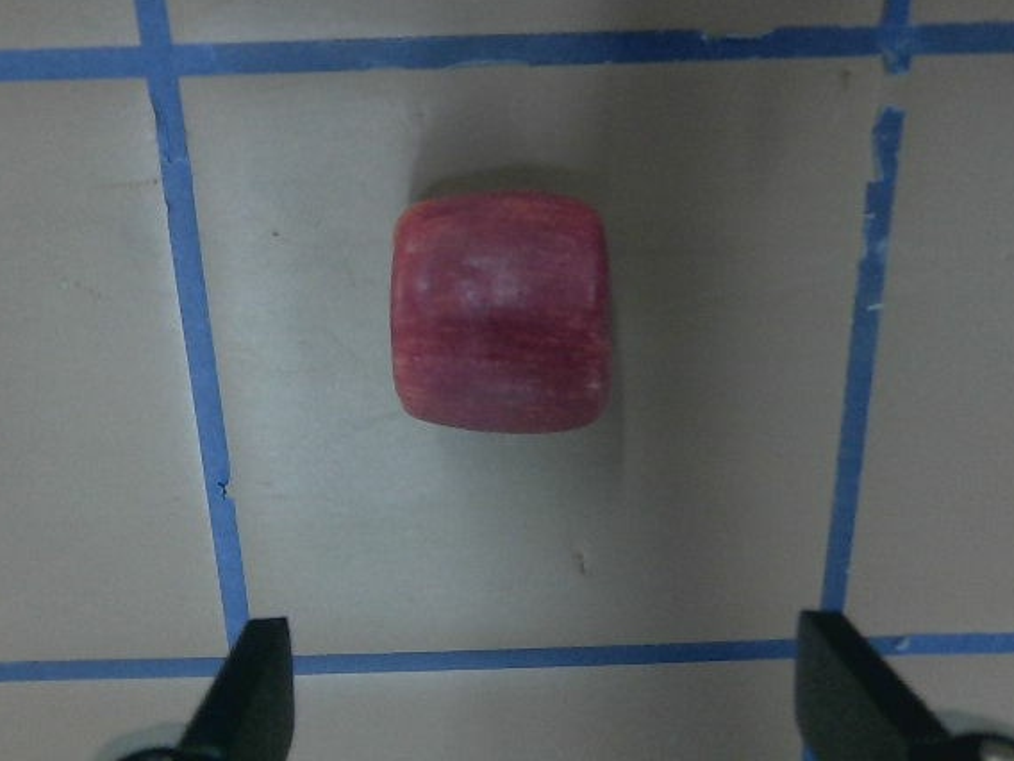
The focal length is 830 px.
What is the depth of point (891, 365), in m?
0.28
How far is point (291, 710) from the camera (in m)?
0.15
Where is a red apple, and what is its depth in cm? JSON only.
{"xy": [498, 277], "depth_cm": 23.4}
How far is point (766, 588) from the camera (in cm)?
30.2
